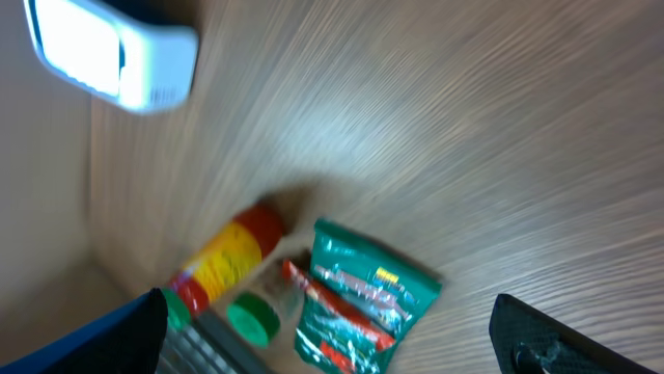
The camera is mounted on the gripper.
Gripper-to-green lid near (252, 316) alignment offset, please. [cm]
Answer: 8.7 cm to the left / 21.7 cm down
How far is the green lid near (252, 316) beyond where the jaws currently end, along the gripper axis in cm?
Answer: 20.9 cm
